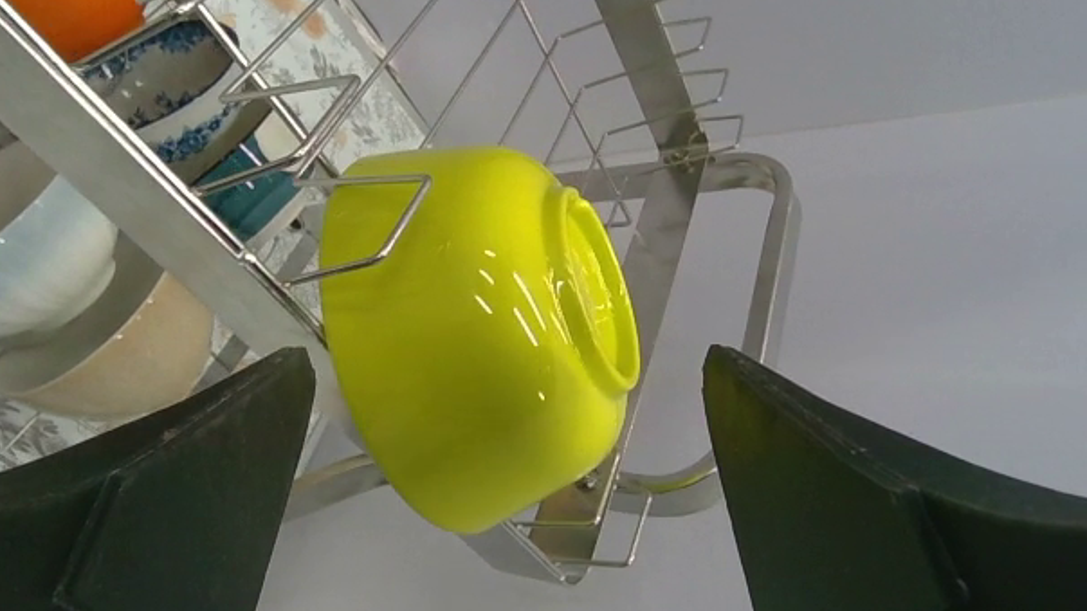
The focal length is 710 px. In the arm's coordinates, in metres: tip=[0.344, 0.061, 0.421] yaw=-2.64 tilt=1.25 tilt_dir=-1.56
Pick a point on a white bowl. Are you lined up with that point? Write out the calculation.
White bowl: at (27, 262)
Going straight down, the gripper lands at: (443, 356)
Error right in the picture: about 0.007 m (measured in the arm's xy plane; from this camera angle, the point appears left of the landing spot)
Error up in the picture: about 0.040 m
Picture right, in the arm's axes = (cos(yaw), sin(yaw)) = (cos(-2.64), sin(-2.64)) = (-0.877, -0.481)
Picture up, in the arm's axes = (-sin(yaw), cos(yaw)) = (0.481, -0.877)
Move = error right * picture right + error up * picture up = 0.007 * (-0.877, -0.481) + 0.040 * (0.481, -0.877) = (0.013, -0.038) m
Target = tip + move = (0.344, 0.061) + (0.013, -0.038) = (0.357, 0.023) m
Distance to move = sqrt(0.013^2 + (-0.038)^2) = 0.040 m
Lined up (within 0.02 m)? 0.040 >= 0.02, so no
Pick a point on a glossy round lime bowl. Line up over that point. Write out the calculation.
Glossy round lime bowl: at (484, 346)
Going straight down, the gripper lands at: (443, 356)
Error right in the picture: about 0.007 m
Error up in the picture: about 0.002 m
Picture right, in the arm's axes = (cos(yaw), sin(yaw)) = (cos(-2.64), sin(-2.64)) = (-0.877, -0.481)
Picture up, in the arm's axes = (-sin(yaw), cos(yaw)) = (0.481, -0.877)
Move = error right * picture right + error up * picture up = 0.007 * (-0.877, -0.481) + 0.002 * (0.481, -0.877) = (-0.005, -0.005) m
Target = tip + move = (0.344, 0.061) + (-0.005, -0.005) = (0.339, 0.056) m
Distance to move = sqrt((-0.005)^2 + (-0.005)^2) = 0.007 m
Lined up before the move (within 0.02 m)? 0.007 < 0.02, so yes
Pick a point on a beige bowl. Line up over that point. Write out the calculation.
Beige bowl: at (132, 355)
Going straight down, the gripper lands at: (443, 356)
Error right in the picture: about 0.057 m (measured in the arm's xy plane; from this camera angle, the point appears left of the landing spot)
Error up in the picture: about -0.002 m
Picture right, in the arm's axes = (cos(yaw), sin(yaw)) = (cos(-2.64), sin(-2.64)) = (-0.877, -0.481)
Picture up, in the arm's axes = (-sin(yaw), cos(yaw)) = (0.481, -0.877)
Move = error right * picture right + error up * picture up = 0.057 * (-0.877, -0.481) + (-0.002) * (0.481, -0.877) = (-0.051, -0.026) m
Target = tip + move = (0.344, 0.061) + (-0.051, -0.026) = (0.293, 0.035) m
Distance to move = sqrt((-0.051)^2 + (-0.026)^2) = 0.057 m
Lined up before the move (within 0.02 m)? 0.057 >= 0.02, so no
